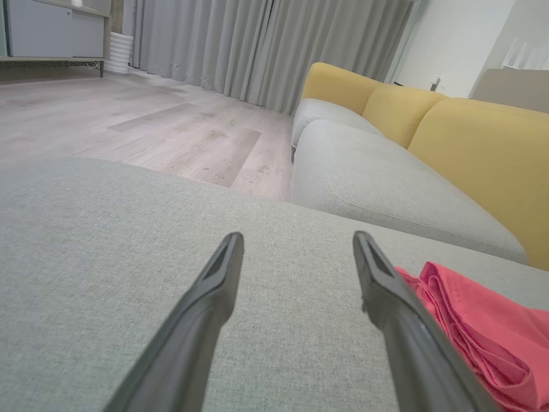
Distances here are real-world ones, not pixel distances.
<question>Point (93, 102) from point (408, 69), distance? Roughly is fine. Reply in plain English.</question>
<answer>Just about 2.7 m.</answer>
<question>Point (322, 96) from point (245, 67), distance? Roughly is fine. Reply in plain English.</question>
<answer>Just about 1.3 m.</answer>
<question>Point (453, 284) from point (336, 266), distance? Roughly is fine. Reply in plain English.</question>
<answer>Just about 0.1 m.</answer>
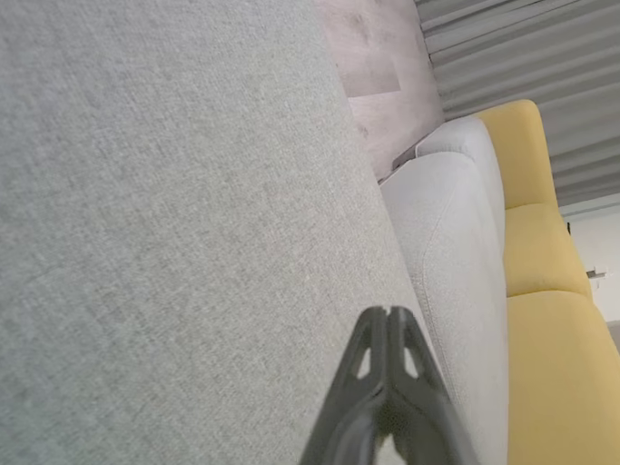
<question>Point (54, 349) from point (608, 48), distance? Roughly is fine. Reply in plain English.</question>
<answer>Just about 3.9 m.</answer>
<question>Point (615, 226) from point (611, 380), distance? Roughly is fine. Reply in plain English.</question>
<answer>Just about 2.0 m.</answer>
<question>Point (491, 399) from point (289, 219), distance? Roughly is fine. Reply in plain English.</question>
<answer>Just about 0.7 m.</answer>
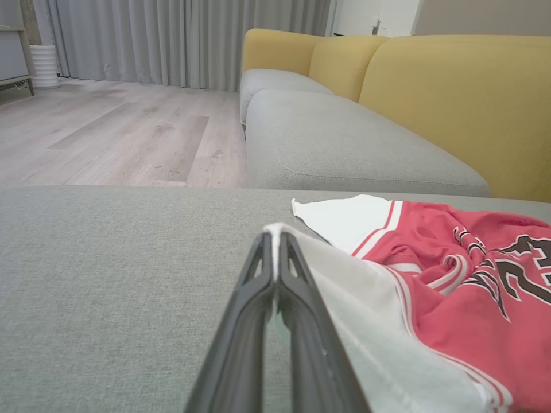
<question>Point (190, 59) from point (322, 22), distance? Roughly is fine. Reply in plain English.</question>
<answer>Just about 1.6 m.</answer>
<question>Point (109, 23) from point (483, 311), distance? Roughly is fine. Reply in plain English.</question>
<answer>Just about 4.0 m.</answer>
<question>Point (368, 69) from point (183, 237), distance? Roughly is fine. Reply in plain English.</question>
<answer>Just about 1.6 m.</answer>
